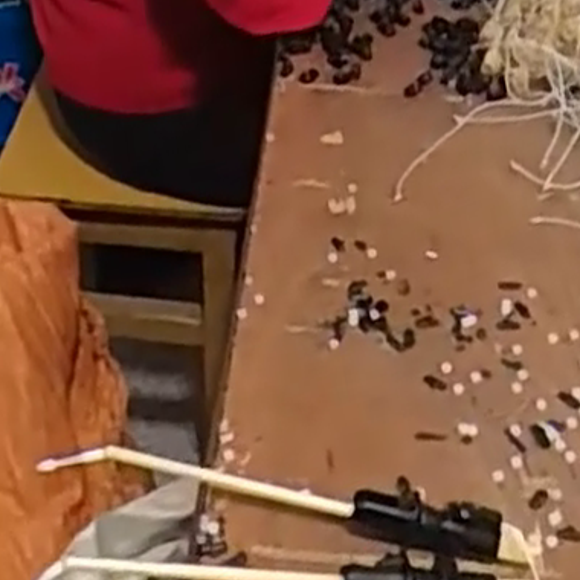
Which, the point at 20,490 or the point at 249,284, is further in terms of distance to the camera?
the point at 20,490

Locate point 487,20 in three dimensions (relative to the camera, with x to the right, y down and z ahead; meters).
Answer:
(0.158, -0.215, 0.897)

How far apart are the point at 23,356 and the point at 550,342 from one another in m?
0.402

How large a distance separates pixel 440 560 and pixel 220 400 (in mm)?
143

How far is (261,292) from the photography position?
0.653m

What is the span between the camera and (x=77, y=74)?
1.008m

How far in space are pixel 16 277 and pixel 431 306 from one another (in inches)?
14.61

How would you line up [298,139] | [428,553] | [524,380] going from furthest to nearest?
[298,139] > [524,380] > [428,553]

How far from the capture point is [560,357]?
63.1cm

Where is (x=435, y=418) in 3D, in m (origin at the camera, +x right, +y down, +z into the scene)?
(0.074, 0.065, 0.590)

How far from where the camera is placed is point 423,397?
0.601m

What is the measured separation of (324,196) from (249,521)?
0.262 metres

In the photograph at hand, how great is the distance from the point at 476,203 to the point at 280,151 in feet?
0.449

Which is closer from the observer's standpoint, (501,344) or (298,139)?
(501,344)

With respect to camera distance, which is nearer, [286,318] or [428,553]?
[428,553]

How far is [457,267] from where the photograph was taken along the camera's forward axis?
68.2cm

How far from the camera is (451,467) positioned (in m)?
0.572

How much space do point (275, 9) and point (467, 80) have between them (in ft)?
0.498

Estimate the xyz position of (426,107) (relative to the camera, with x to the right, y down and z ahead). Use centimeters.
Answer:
(10.0, -13.3, 82.2)

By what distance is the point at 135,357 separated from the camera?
146.0cm

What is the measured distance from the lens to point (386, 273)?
2.209 feet

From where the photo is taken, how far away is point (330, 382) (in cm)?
60.5

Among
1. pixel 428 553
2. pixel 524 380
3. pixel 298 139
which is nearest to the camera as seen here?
pixel 428 553
